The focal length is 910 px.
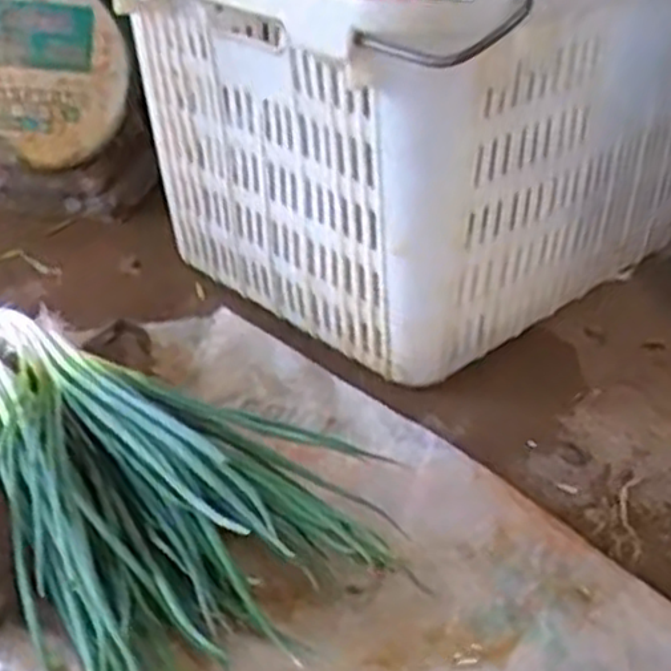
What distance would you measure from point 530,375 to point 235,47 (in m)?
0.438

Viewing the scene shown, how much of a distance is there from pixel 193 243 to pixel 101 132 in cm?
27.6

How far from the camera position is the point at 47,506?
2.174ft

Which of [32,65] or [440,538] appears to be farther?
[32,65]

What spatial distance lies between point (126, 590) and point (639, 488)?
42.7 cm

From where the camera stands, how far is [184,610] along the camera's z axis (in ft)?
2.020

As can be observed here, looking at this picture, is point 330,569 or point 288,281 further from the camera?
point 288,281

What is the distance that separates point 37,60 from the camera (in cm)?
119.5

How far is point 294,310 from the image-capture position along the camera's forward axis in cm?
96.1

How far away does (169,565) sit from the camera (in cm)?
64.0

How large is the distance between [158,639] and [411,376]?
0.346 metres

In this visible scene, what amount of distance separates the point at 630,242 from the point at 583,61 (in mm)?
331

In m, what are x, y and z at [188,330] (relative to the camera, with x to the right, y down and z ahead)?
(-0.154, -0.006, 0.968)

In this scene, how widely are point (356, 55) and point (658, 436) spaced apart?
46.2cm

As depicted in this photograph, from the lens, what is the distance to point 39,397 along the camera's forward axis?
0.751 meters

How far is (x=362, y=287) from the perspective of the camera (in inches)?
33.52

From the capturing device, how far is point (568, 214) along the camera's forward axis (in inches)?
35.67

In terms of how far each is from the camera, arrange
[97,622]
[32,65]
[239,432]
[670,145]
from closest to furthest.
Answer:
[97,622] < [239,432] < [670,145] < [32,65]

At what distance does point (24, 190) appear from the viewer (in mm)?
1282

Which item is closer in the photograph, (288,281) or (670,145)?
(288,281)

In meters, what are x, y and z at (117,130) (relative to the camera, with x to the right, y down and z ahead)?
(-0.298, -0.281, 1.268)

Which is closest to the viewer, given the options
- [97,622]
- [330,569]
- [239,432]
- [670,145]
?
[97,622]

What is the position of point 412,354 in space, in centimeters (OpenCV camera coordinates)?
(7.2, 1.7, 84.6)
